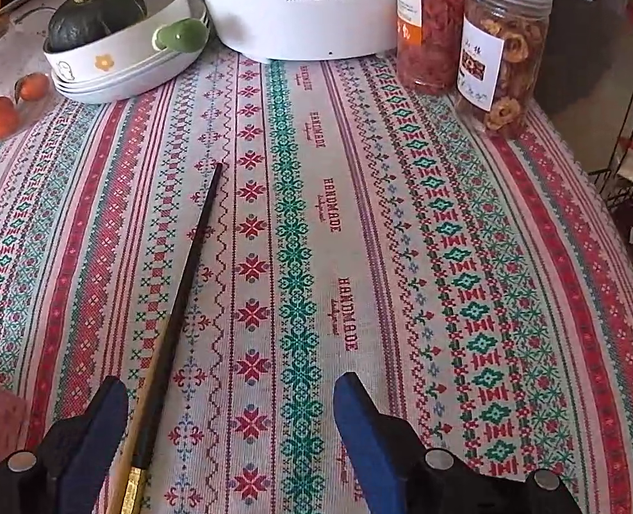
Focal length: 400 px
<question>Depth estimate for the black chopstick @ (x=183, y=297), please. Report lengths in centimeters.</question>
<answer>20.4</answer>
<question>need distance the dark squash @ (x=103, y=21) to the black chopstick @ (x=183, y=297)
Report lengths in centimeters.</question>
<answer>26.5</answer>
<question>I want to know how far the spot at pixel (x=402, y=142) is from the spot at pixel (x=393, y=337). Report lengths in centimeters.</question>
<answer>14.3</answer>
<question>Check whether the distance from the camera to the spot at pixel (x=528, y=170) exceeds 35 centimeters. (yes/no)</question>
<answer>no</answer>
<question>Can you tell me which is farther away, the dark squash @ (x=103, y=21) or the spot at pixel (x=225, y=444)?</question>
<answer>dark squash @ (x=103, y=21)</answer>
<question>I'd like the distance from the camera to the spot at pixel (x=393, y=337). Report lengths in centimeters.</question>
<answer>19.0</answer>
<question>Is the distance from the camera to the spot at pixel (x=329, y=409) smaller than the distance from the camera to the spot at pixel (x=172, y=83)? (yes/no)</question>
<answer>yes</answer>
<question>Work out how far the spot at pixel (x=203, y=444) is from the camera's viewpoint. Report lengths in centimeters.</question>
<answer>16.2</answer>
